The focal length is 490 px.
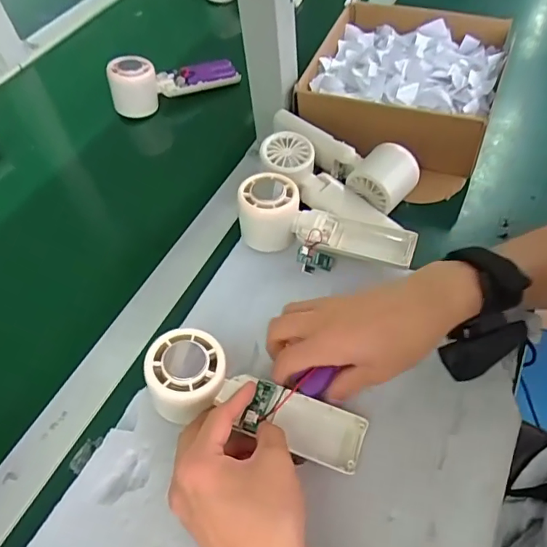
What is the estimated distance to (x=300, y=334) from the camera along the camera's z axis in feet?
1.181

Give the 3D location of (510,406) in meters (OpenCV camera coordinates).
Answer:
(0.180, 0.101, 0.362)

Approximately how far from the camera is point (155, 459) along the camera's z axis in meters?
0.367

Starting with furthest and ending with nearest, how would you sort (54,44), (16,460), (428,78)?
(54,44), (428,78), (16,460)

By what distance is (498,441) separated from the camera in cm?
34.9

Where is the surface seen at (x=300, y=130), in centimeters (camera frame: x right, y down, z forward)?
(3.0, -15.3, 52.6)

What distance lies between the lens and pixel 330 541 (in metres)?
0.318

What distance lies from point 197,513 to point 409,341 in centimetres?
16.9

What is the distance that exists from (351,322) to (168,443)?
168 mm

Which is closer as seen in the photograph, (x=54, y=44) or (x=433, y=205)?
(x=433, y=205)

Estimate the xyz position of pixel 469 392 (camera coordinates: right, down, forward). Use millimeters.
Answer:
(151, 92, 369)

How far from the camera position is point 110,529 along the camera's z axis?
1.113 feet

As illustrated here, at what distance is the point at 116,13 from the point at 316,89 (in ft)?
1.477

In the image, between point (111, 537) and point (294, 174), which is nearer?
point (111, 537)

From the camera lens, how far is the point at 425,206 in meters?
0.502

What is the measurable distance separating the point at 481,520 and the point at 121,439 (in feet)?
0.865

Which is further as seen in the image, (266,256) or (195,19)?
(195,19)

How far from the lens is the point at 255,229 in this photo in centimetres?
44.7

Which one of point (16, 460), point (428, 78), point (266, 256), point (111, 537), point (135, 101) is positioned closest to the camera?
point (111, 537)

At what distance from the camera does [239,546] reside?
26.3cm

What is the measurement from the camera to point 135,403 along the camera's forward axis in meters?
0.390

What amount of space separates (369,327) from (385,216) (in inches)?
7.20

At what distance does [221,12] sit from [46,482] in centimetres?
75.2
